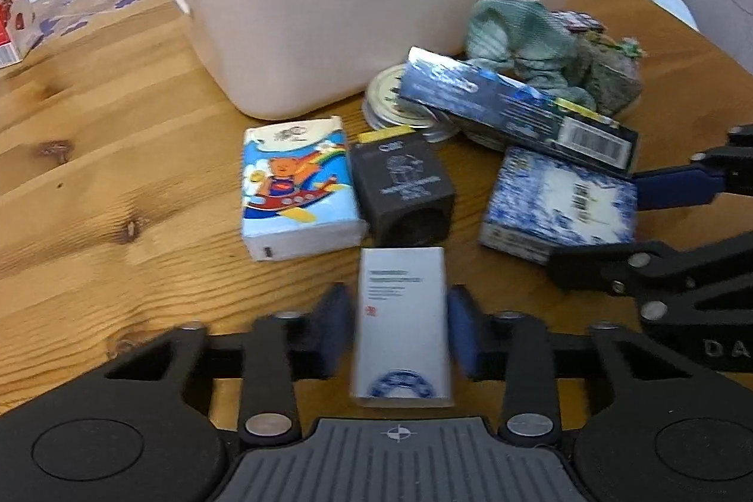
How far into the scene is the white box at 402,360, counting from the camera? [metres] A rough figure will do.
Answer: approx. 0.12 m
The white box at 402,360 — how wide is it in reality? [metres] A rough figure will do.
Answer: approx. 0.03 m
